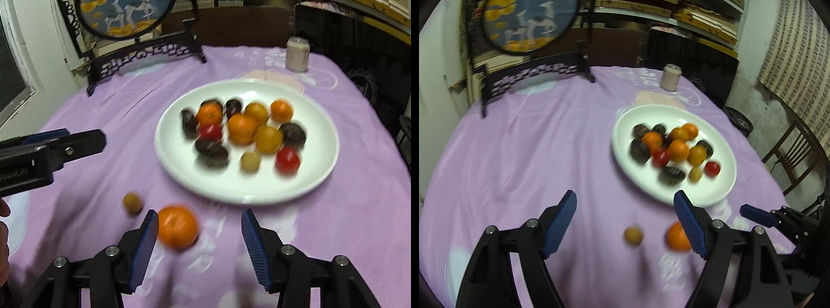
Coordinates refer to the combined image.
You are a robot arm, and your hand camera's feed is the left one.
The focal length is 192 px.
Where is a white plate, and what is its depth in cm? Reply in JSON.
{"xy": [313, 180], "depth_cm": 17.9}
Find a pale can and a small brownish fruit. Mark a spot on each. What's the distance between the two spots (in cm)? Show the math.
Pale can: at (297, 54), depth: about 38.6 cm
Small brownish fruit: at (133, 202), depth: about 20.7 cm
Offset in the image plane: about 46.0 cm
Depth offset = 38.6 - 20.7 = 17.9 cm
Total distance = sqrt(offset in the image plane^2 + depth offset^2) = sqrt(46.0^2 + 17.9^2) = 49.4 cm
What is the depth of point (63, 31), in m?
0.884
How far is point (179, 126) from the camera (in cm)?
29.0
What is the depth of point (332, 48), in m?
1.975
